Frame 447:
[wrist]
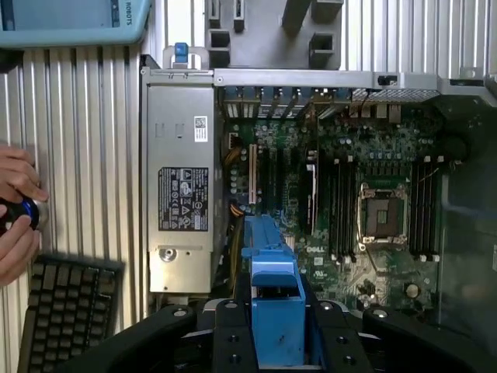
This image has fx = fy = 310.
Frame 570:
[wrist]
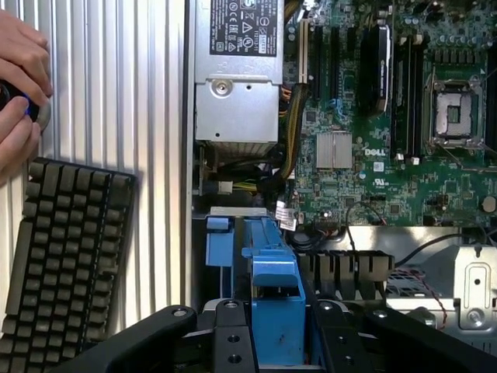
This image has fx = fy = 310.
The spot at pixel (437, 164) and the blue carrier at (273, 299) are 14.2 in apart.
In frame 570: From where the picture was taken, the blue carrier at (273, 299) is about 4.9 in away.
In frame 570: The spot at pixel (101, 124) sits 15.6 in from the camera.
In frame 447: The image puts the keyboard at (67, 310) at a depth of 17.7 in.
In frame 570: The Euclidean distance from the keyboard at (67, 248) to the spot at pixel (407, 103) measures 17.2 in.
